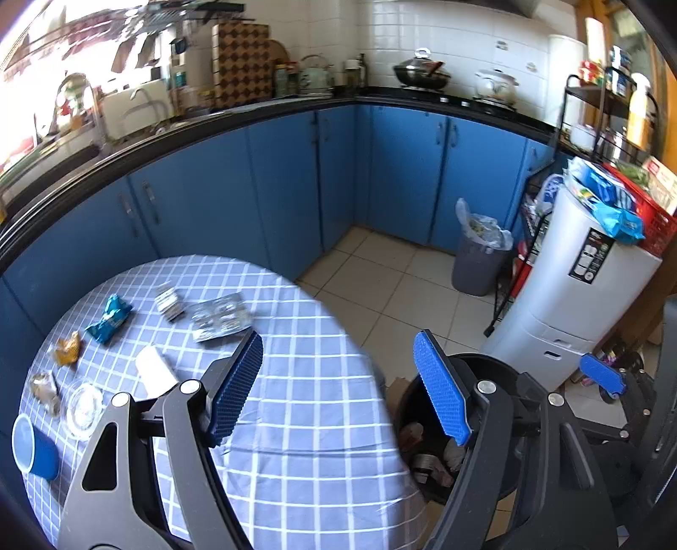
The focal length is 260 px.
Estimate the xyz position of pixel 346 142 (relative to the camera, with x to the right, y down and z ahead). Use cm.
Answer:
(4.2, -61.9, 113.8)

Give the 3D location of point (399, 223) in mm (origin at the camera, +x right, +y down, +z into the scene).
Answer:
(340, -268, 1387)

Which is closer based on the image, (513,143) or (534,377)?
(534,377)

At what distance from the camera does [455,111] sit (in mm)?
893

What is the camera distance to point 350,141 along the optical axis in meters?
1.17

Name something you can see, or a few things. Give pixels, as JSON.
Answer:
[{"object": "crumpled teal wrapper", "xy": [111, 318]}]

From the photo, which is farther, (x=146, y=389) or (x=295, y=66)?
(x=295, y=66)

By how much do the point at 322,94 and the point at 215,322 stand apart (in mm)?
1353

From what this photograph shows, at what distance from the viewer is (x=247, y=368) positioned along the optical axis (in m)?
0.09

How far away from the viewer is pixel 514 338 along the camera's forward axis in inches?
24.97

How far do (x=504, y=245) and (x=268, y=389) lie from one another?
3.521ft

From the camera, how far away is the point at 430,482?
0.34 metres

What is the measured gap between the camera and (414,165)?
1145 millimetres

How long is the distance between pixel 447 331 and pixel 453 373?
40.27 inches

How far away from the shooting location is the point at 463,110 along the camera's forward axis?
2.892ft

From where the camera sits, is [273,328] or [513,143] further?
[513,143]

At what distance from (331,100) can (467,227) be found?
783 mm

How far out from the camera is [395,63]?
1.24m
